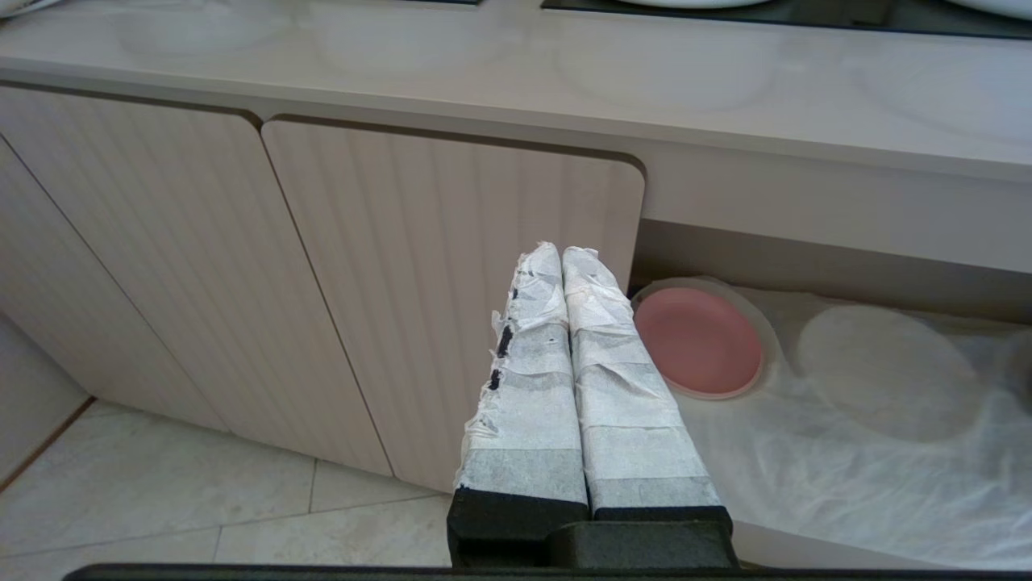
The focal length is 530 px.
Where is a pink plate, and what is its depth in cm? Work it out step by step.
Location: (700, 340)
Opposite edges: (671, 288), (733, 396)
Span in pixels = √((733 − 671)² + (396 − 288)²) = 125 px
Physical span ≈ 20.0 cm
Depth = focal length × physical span / span in pixels = 530 × 20.0 / 125 = 84.8 cm
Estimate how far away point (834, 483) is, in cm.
73.8
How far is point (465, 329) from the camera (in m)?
0.69
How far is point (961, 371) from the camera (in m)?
0.77
